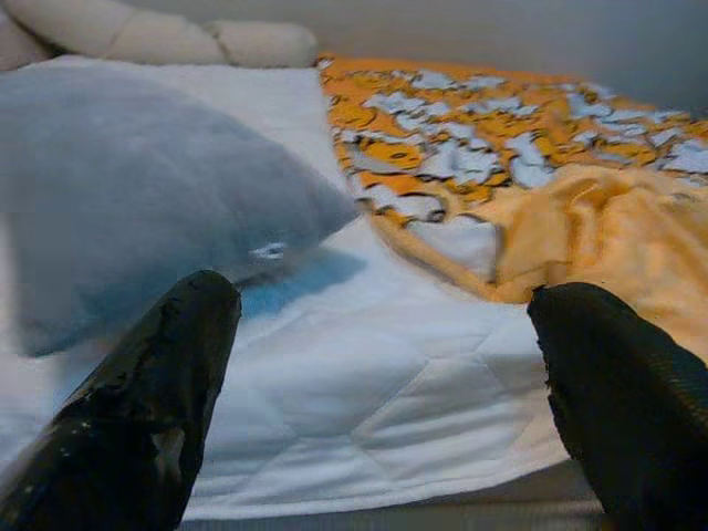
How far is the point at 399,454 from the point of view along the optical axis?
0.32 meters

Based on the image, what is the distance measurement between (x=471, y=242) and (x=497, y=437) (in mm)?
178

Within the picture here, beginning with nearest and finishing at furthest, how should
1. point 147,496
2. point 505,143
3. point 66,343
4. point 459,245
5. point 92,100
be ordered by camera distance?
point 147,496 → point 66,343 → point 92,100 → point 459,245 → point 505,143

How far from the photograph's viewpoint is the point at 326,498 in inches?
12.24

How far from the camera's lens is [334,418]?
0.31 meters

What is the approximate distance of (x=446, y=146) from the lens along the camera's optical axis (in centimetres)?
69.1

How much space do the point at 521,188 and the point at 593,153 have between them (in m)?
0.27

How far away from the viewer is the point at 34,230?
0.28 meters

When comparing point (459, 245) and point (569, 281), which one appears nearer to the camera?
point (569, 281)

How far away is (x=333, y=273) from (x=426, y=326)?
11.8cm

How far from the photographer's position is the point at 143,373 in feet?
0.20

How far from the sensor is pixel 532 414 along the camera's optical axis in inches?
13.49

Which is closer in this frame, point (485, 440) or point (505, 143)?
point (485, 440)

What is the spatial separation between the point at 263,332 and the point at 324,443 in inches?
3.78

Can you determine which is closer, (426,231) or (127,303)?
(127,303)

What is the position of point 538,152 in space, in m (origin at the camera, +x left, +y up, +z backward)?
(-0.310, 0.184, -0.745)

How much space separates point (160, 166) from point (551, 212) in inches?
12.53

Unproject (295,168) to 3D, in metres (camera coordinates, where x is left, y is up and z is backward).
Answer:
(0.046, 0.076, -0.365)

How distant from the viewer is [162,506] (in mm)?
63

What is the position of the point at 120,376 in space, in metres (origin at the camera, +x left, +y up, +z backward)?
(0.032, -0.016, -0.061)

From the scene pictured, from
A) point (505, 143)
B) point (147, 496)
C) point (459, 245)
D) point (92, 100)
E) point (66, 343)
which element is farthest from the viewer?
point (505, 143)

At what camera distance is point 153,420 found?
0.06 m

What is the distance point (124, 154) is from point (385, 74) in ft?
3.30
